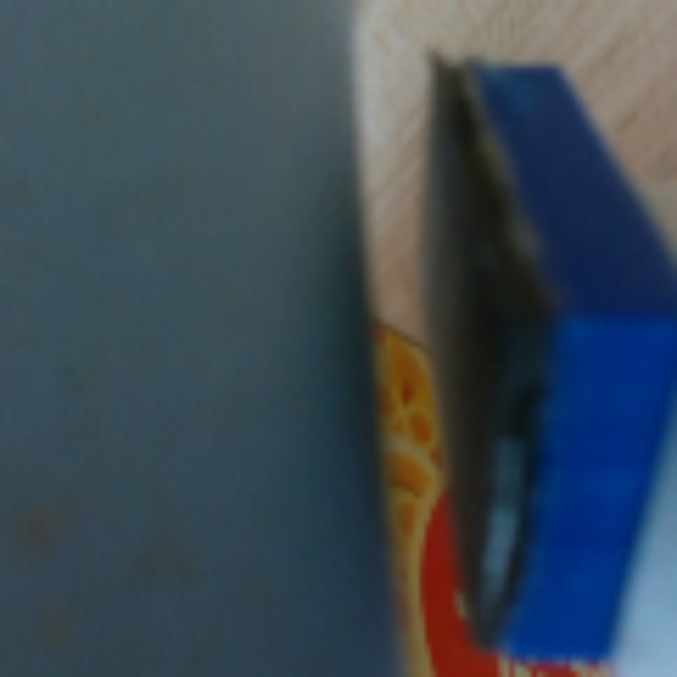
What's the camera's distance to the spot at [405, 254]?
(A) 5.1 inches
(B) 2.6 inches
(A)
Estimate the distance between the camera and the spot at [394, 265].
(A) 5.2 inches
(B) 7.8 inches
(A)
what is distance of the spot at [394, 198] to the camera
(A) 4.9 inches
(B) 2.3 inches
(A)
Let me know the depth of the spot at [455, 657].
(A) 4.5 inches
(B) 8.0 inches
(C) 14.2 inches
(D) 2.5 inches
(A)
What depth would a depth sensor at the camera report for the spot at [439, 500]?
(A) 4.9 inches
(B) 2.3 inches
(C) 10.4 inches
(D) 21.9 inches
(A)
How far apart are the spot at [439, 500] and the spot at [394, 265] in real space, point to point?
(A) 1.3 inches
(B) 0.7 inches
(A)
